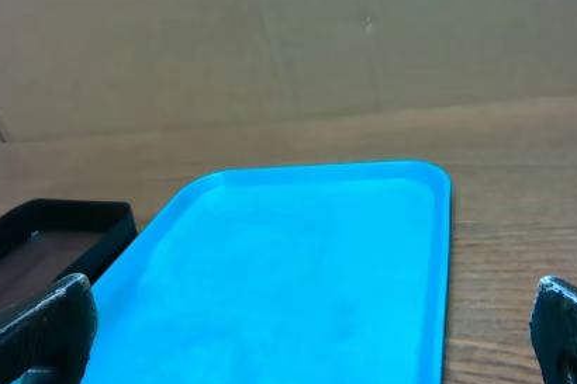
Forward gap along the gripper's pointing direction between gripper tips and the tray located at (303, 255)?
24.1 centimeters
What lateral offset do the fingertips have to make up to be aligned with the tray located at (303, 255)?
left by 0.9 centimeters
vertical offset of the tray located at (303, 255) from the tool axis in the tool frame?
down by 18.6 centimeters
